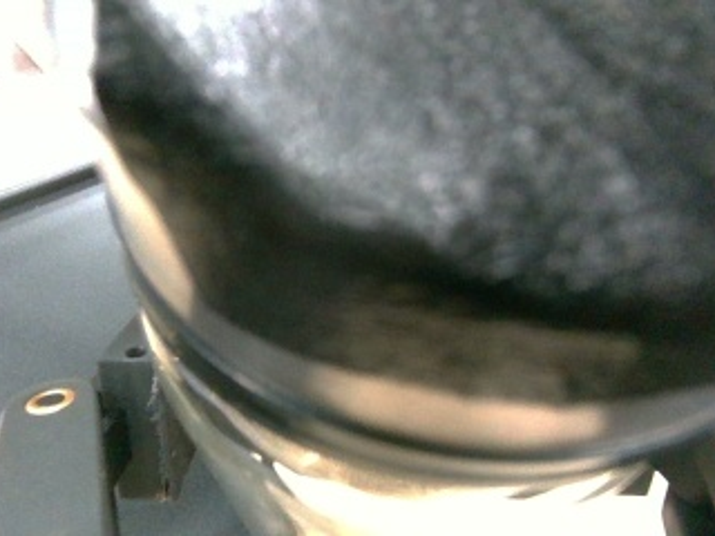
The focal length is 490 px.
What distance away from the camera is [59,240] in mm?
193

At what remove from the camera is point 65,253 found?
7.46 inches

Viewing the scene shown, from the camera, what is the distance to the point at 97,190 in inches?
8.43

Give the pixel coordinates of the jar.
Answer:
(427, 278)

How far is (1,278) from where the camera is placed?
0.586ft

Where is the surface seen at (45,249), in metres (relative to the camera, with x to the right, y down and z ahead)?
(-0.129, -0.008, 0.190)

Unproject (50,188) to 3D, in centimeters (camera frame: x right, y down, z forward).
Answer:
(-14.0, -3.6, 20.9)

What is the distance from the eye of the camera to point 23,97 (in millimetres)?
261

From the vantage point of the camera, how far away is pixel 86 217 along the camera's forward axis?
0.666ft

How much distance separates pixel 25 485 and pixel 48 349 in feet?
0.426

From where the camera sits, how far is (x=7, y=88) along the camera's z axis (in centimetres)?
26.7

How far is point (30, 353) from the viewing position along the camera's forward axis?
0.526 ft
